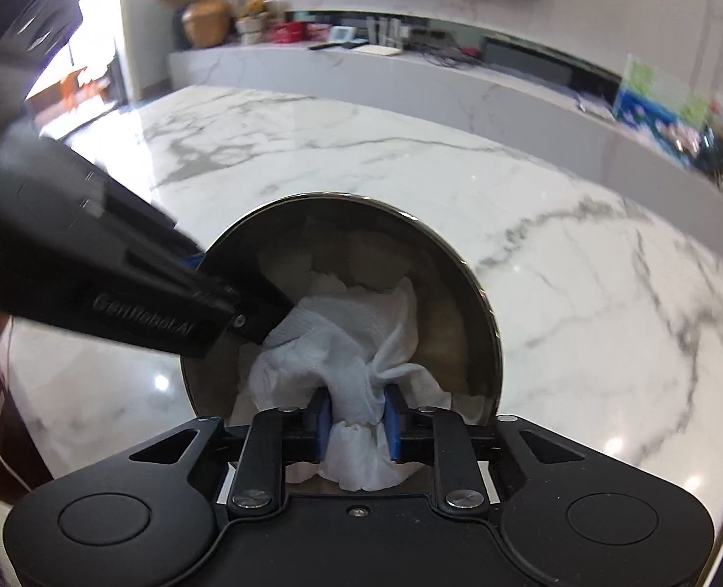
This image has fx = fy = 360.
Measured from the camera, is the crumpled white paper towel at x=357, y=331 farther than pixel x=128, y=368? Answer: no
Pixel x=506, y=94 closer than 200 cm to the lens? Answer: yes
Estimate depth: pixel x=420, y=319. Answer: ~13.5 cm
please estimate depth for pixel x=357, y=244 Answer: ~13.4 cm
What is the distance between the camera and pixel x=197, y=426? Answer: ~8.0 cm
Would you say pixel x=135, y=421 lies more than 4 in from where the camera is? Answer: yes
